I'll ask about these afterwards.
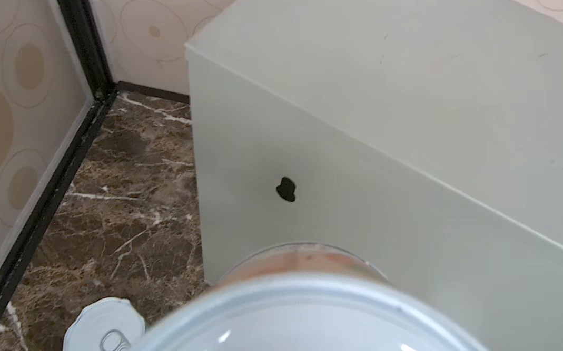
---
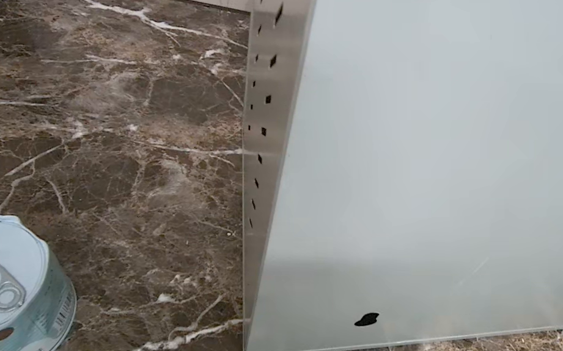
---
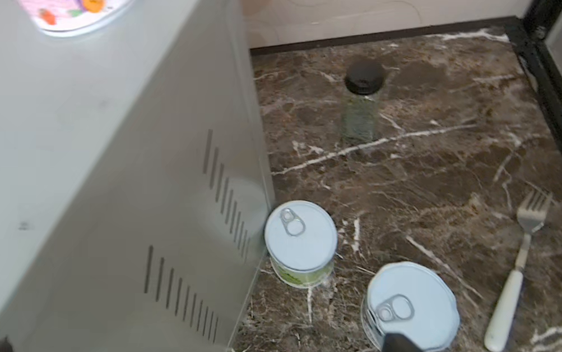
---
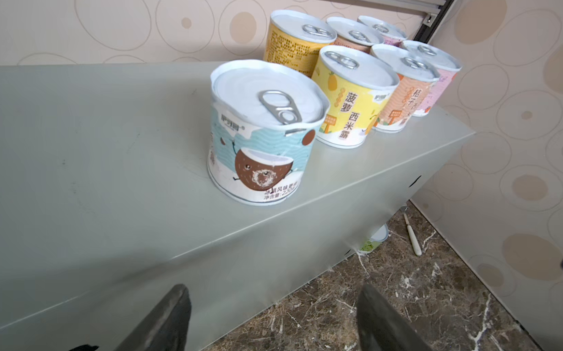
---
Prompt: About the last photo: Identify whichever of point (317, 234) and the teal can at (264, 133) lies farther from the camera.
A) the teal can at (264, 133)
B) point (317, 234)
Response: B

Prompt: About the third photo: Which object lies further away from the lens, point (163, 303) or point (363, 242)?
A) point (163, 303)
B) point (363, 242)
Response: B

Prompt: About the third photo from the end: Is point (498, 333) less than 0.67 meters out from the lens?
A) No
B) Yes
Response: B

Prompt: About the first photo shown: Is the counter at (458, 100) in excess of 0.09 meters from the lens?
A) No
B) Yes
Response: B

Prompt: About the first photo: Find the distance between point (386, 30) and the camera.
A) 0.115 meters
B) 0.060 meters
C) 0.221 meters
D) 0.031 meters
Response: C

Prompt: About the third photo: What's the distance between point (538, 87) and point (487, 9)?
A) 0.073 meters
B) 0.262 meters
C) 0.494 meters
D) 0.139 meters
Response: D

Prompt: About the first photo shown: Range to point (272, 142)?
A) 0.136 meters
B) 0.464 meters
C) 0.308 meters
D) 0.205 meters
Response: D

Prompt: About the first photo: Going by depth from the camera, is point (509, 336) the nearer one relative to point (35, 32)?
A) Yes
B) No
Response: A

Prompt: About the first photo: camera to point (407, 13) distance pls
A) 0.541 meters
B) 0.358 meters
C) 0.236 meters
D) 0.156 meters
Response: C

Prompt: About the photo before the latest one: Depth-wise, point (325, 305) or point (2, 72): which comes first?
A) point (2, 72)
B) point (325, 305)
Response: A

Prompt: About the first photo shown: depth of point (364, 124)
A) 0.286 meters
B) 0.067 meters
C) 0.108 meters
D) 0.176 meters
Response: D

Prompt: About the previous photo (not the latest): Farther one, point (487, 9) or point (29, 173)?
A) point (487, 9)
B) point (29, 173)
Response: A

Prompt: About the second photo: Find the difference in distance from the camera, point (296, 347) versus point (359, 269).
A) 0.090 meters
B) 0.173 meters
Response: A

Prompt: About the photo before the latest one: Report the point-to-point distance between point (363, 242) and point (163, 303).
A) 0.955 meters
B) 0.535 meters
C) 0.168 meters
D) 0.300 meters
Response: D

